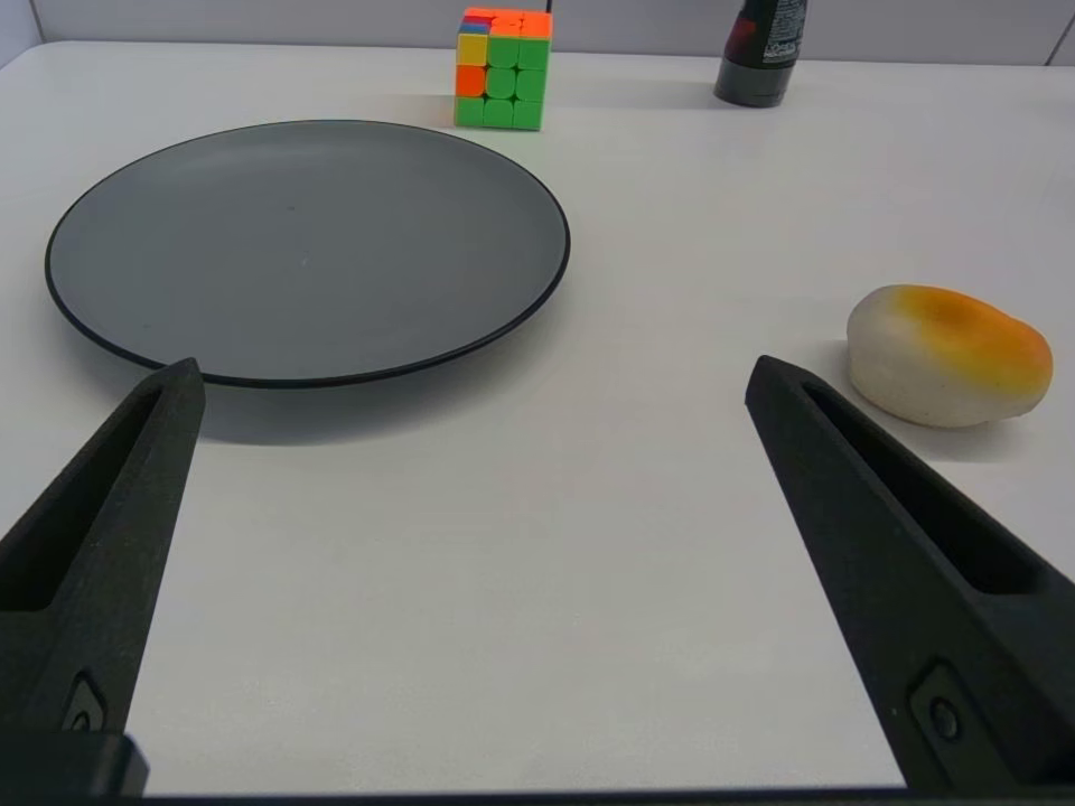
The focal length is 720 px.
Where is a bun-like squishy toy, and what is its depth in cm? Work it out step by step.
Pixel: (949, 354)
Endpoints: (924, 426), (968, 295)
Apparent span = sqrt((968 - 924)**2 + (426 - 295)**2) = 138 px
Real span ~ 5.0 cm
Depth = focal length * real span / apparent span = 720 * 5.0 / 138 = 26.1 cm
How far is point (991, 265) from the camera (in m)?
0.347
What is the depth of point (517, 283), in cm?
30.1
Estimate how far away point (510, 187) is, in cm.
35.5
